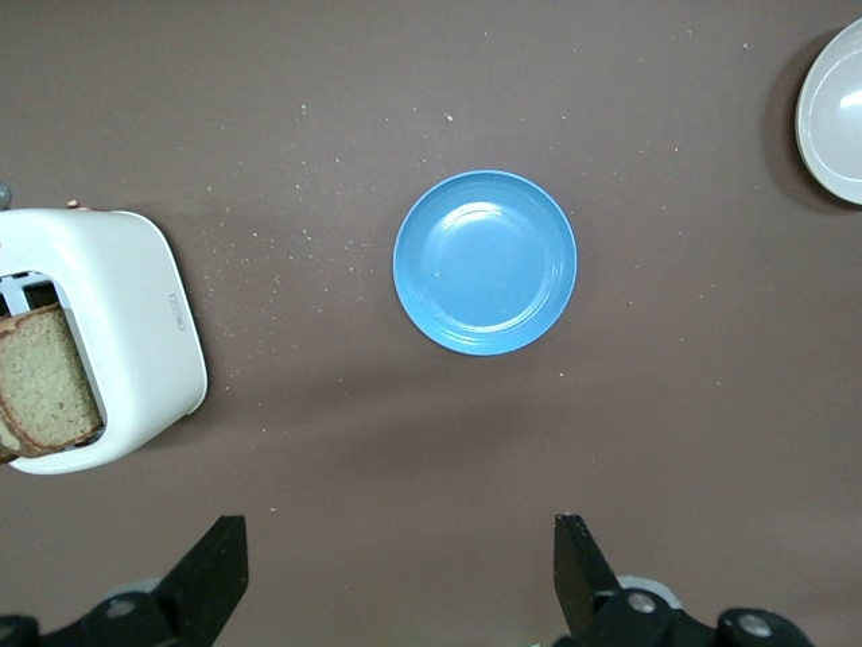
Which thirds line would the toaster have to cross the centre of the frame to reach: left or right?
Options: right | left
right
Should the operator aim the camera further right or left to push the toaster out of the frame sooner?
Options: right | left
right
